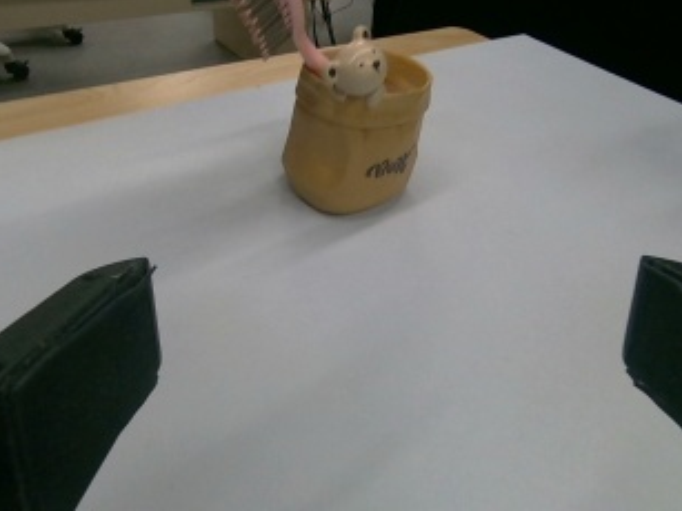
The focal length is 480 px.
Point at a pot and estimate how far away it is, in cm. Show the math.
Pixel: (358, 145)
Edge pixels: (342, 213), (371, 40)
Span in pixels = √((371 − 342)² + (213 − 40)²) = 175 px
Real span ≈ 9.9 cm
Depth = focal length × real span / span in pixels = 480 × 9.9 / 175 = 27.2 cm
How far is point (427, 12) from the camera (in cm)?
143.4
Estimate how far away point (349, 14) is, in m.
1.951
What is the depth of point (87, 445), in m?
0.068
